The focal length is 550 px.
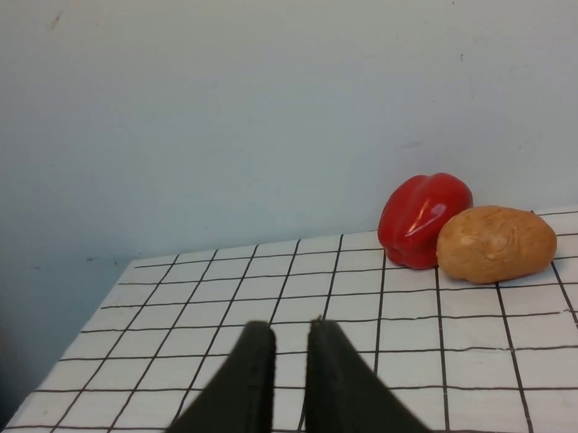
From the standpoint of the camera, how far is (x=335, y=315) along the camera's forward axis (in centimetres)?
47.2

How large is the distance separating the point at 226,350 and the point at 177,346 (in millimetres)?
50

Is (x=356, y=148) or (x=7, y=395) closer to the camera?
(x=356, y=148)

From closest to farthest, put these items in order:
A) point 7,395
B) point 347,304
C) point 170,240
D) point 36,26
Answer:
point 347,304
point 36,26
point 170,240
point 7,395

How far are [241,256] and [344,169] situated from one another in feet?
0.48

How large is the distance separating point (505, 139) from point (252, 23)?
10.32 inches

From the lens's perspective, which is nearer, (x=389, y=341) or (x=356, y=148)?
(x=389, y=341)

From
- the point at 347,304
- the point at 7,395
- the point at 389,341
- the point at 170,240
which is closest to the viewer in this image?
the point at 389,341

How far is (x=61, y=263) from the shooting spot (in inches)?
26.84

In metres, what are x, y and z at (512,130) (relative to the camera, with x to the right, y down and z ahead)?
(0.210, -0.081, 0.531)

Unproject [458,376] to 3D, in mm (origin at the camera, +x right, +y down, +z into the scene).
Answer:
(115, 109, 379)

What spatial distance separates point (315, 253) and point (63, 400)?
10.64 inches

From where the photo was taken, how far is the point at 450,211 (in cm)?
48.5

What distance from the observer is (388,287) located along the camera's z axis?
1.610 ft

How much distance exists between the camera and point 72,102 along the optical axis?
57.8cm

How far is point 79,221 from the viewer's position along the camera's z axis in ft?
2.13

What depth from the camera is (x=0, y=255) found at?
2.261 ft

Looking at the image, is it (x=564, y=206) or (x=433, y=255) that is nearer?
(x=433, y=255)

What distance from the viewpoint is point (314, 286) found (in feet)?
1.71

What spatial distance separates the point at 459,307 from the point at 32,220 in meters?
0.49

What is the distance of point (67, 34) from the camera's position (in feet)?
1.79

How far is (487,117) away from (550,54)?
0.238 feet

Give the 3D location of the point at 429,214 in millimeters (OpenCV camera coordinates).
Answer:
(122, -2, 485)
